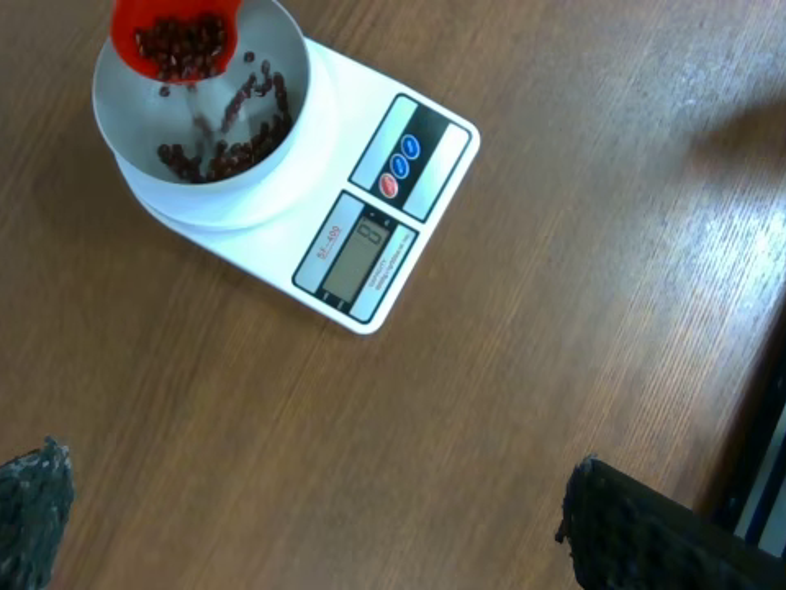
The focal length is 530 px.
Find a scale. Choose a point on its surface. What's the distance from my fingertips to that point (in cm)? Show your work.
Where the fingertips would meet: at (321, 484), depth ≈ 9.5 cm
Scale: at (323, 226), depth ≈ 33.4 cm
Forward = object depth − fingertip depth = 33.4 − 9.5 = 23.9 cm
Right of the fingertips ≈ -0.1 cm
Down from the fingertips ≈ -7.7 cm
Straight-line distance = √(forward² + right² + down²) = √(23.9² + (-0.1)² + (-7.7)²) = 25.1 cm
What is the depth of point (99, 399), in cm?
35.3
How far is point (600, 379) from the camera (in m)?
0.329
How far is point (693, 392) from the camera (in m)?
0.324
